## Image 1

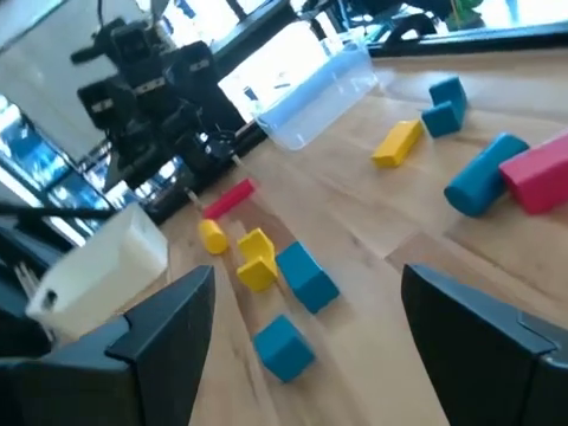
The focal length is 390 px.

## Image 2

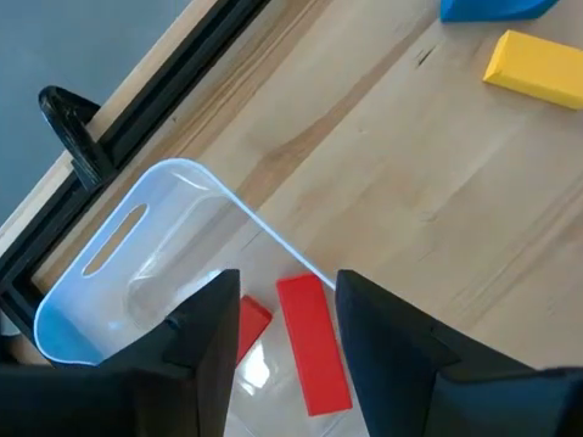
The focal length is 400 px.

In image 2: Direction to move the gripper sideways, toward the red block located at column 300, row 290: right.
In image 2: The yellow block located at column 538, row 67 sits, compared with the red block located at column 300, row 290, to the right in the photo.
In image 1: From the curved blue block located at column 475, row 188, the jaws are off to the left as seen in the photo.
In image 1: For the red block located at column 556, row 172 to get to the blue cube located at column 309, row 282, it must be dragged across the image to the left.
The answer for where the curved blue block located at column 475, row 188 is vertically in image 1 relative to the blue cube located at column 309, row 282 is up.
